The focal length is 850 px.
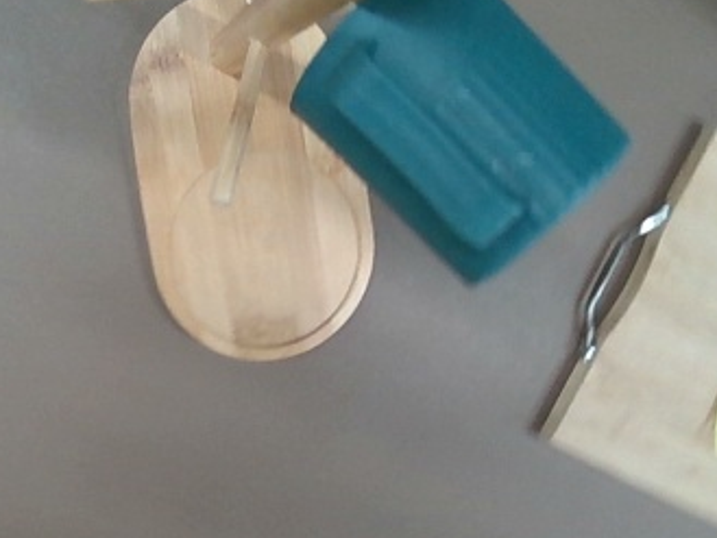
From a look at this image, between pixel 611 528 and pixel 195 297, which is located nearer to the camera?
pixel 195 297

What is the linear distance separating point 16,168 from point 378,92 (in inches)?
11.22

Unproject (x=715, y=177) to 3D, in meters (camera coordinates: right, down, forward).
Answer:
(0.237, -0.059, 0.606)

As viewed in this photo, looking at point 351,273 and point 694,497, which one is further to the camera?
point 694,497

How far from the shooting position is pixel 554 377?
0.604 meters

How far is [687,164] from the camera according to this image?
23.99 inches

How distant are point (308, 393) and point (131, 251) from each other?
0.146 metres

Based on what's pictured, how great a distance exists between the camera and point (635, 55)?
593 mm

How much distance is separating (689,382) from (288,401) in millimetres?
289

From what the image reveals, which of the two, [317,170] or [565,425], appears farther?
[565,425]

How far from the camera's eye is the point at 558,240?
1.941ft

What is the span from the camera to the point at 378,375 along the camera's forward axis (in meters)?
0.560

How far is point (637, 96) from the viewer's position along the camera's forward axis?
0.597m

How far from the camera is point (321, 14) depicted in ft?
1.048

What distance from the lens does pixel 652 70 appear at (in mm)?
599

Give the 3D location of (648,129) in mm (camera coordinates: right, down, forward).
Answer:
(191, -91, 603)

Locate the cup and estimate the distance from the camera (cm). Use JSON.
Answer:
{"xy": [458, 109], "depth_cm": 27.1}

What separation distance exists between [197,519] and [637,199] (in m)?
0.367
